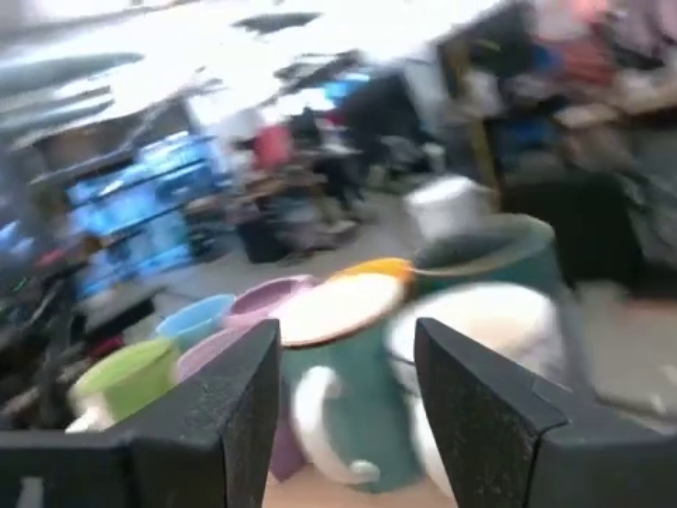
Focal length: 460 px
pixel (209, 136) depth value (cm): 495.0
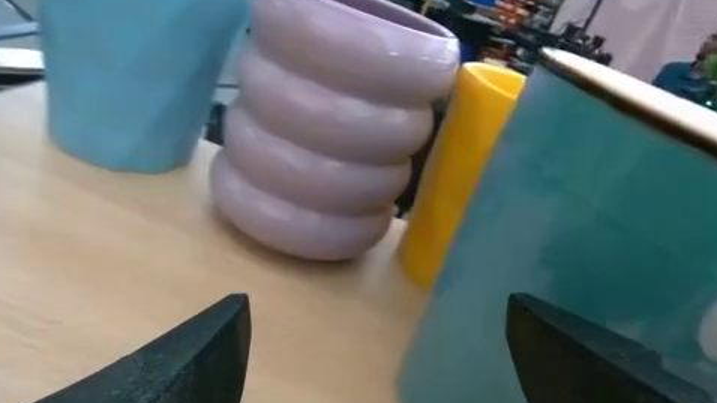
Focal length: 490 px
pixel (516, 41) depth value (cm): 299.1
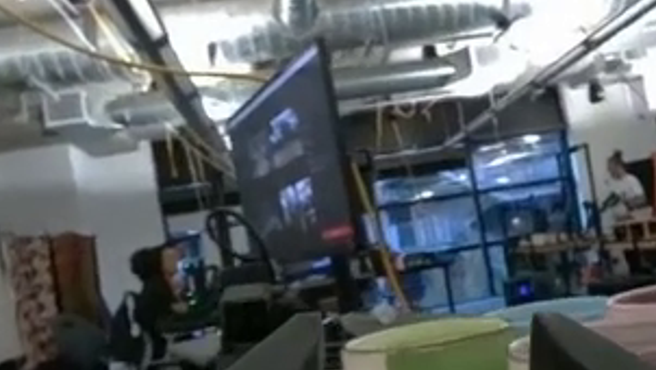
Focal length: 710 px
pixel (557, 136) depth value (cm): 534.7
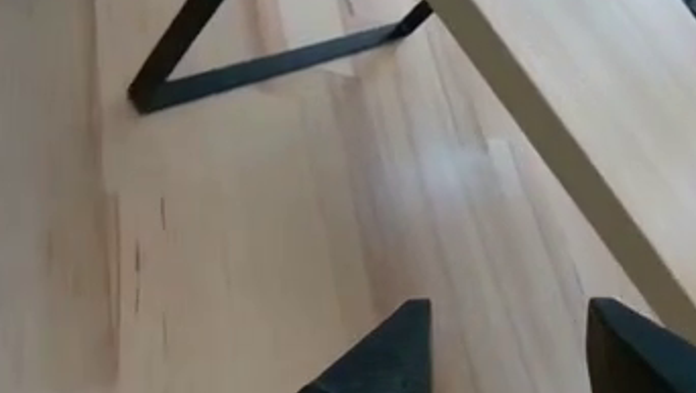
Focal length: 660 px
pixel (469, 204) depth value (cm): 37.8
